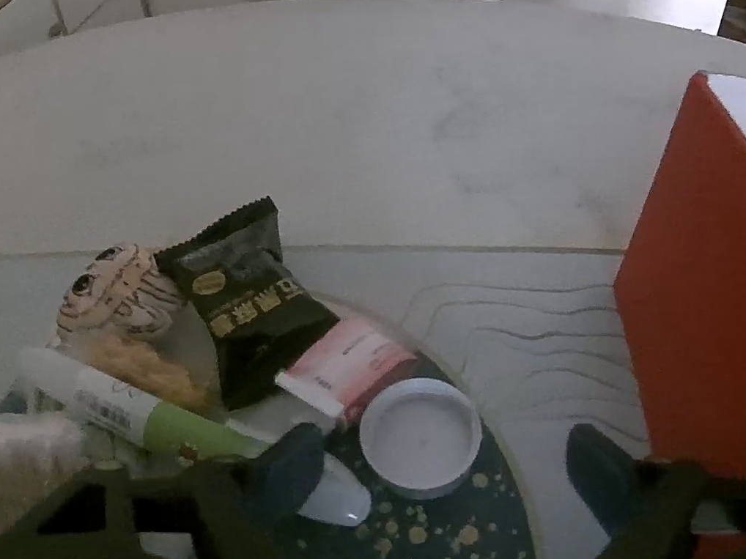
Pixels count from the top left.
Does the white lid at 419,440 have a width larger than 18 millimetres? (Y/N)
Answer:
Y
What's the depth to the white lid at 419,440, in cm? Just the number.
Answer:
17.6
